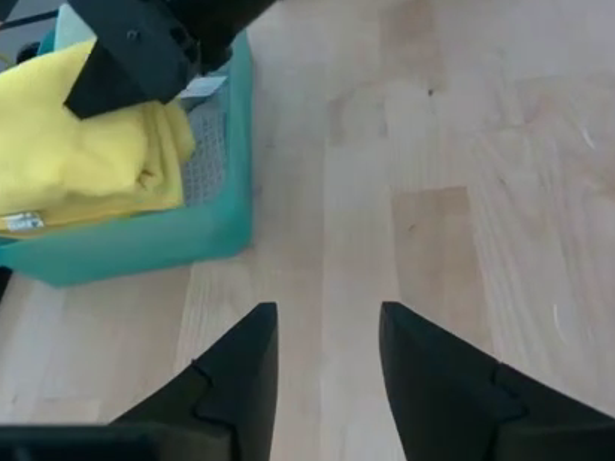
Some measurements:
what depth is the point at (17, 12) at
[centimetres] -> 248.9 centimetres
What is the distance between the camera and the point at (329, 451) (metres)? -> 0.251 metres
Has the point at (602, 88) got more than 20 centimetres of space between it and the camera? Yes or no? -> Yes
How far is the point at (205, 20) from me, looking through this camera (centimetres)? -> 24.5 centimetres
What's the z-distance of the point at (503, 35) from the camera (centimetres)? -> 39.0 centimetres
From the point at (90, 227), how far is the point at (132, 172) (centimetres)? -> 4.6 centimetres
